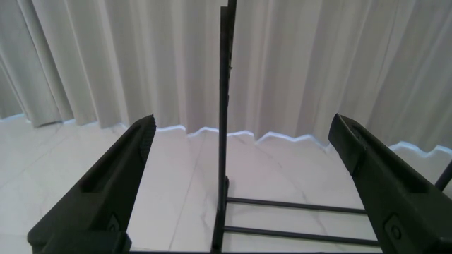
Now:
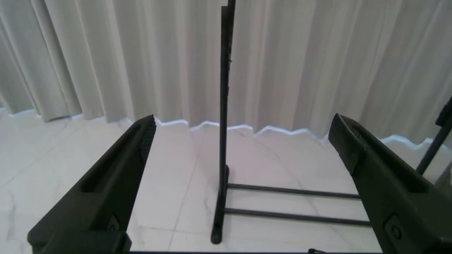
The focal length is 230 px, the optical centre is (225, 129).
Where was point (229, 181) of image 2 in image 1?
[229, 195]
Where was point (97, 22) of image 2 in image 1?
[88, 23]
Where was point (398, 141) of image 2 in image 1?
[406, 148]
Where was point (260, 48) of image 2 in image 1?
[263, 50]
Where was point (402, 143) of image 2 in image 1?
[411, 150]
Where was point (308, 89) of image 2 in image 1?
[312, 93]
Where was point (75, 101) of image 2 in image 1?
[67, 105]
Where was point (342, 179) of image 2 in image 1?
[348, 192]
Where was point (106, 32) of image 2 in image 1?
[98, 33]
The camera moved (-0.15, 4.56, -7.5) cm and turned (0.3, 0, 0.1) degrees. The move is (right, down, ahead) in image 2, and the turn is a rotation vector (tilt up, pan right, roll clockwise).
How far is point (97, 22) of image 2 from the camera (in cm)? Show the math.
Same point in image 1: (88, 23)
Lens distortion: small
With the camera's turn undone = (88, 23) rotated by (-0.3, 0, -0.1) degrees = (88, 25)
Parallax in x = 88 - 97 = -9 px, too small to triangulate
Depth by eye ≈ 121.8 cm
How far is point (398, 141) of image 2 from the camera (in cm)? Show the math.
Same point in image 1: (406, 148)
Lens distortion: small
With the camera's turn undone = (406, 148) rotated by (-0.3, 0, -0.1) degrees = (406, 149)
Parallax in x = 406 - 398 = 8 px, too small to triangulate
Depth by eye ≈ 144.7 cm
